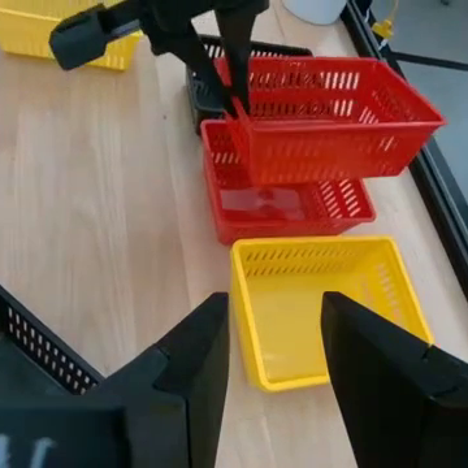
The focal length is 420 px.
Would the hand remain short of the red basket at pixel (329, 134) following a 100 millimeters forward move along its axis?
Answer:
yes
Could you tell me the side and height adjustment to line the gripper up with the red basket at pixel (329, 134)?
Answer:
right by 54 millimeters / up by 21 millimeters
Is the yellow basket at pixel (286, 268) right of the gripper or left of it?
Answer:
right
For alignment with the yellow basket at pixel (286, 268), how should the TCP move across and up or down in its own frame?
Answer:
right by 36 millimeters / down by 100 millimeters
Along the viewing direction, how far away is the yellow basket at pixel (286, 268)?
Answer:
371 millimeters
